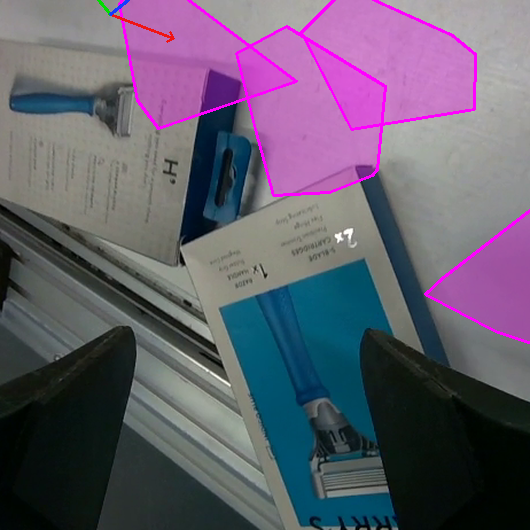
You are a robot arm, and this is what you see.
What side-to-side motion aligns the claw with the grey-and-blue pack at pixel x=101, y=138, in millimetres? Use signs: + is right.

-88

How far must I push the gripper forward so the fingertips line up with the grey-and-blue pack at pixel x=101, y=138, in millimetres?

162

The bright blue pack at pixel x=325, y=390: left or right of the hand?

right

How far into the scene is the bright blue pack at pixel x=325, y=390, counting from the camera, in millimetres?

230

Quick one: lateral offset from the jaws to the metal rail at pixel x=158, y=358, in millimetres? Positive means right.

-63

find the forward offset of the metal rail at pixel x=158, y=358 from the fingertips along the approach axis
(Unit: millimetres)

87

